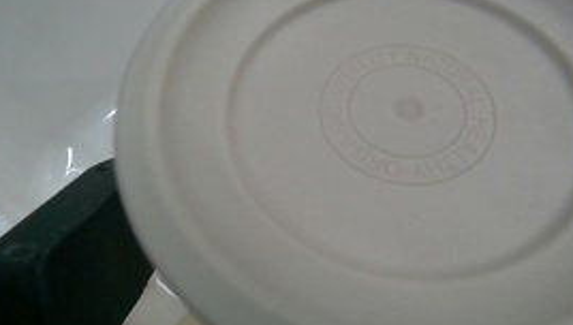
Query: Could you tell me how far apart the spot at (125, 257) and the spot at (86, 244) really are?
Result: 0.011 meters
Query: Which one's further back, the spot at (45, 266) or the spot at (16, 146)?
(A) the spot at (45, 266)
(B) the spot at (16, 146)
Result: B
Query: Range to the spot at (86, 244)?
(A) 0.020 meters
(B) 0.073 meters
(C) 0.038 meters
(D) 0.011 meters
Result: B
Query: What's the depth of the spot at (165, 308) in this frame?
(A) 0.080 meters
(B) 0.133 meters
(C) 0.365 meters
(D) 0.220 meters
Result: B
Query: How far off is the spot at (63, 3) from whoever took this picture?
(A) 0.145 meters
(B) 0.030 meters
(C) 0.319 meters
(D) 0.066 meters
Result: A
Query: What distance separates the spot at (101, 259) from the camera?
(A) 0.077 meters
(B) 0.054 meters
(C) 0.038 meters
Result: A
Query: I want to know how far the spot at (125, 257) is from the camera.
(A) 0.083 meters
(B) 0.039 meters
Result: A
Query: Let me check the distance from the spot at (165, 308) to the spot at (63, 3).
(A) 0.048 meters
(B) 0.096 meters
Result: B
